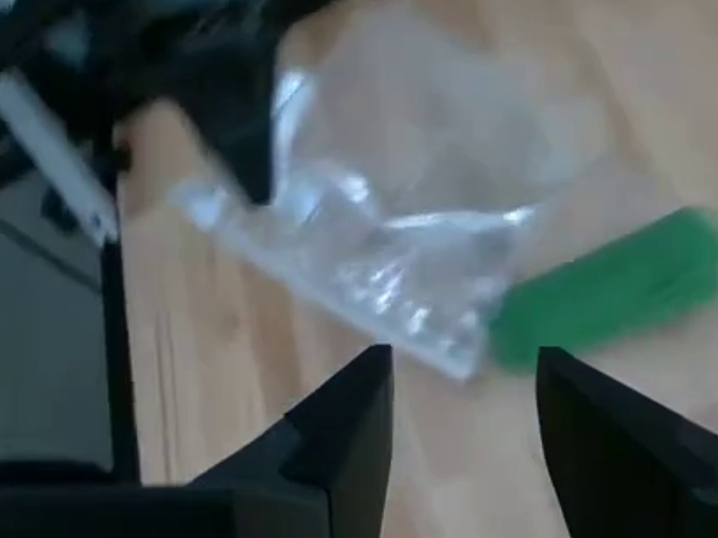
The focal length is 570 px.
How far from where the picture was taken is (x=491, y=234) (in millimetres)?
326

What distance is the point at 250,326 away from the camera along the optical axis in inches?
14.85

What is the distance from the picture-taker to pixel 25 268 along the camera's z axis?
1.62 metres

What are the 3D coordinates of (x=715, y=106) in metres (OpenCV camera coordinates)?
(0.196, -0.090, 0.294)

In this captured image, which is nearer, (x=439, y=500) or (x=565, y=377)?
(x=565, y=377)

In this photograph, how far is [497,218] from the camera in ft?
1.08

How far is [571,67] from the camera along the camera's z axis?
339 millimetres

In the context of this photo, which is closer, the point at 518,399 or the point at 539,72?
the point at 518,399

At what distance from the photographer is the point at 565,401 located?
3.34 inches

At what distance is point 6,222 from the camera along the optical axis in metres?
1.73

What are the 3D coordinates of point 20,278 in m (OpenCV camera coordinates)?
(-0.907, 0.026, 1.621)

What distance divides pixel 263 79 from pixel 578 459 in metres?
0.21

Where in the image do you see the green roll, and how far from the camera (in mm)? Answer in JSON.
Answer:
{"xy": [613, 287], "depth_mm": 276}

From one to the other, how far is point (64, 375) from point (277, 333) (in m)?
1.26

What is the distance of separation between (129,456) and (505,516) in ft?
0.81

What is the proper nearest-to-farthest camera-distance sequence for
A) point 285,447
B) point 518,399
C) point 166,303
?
point 285,447
point 518,399
point 166,303

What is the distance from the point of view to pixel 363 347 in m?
0.34

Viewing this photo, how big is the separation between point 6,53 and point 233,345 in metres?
0.24
